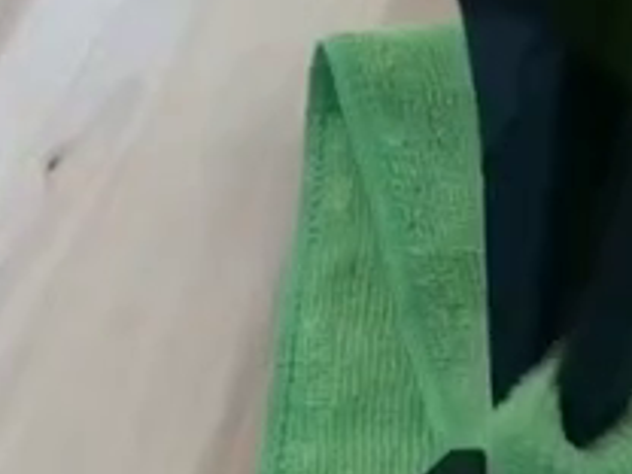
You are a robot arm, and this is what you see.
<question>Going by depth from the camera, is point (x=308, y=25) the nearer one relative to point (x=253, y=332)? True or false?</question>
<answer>False</answer>
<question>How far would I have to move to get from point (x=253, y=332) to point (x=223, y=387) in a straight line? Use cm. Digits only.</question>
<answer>1.4</answer>
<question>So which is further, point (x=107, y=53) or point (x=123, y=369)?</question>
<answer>point (x=107, y=53)</answer>
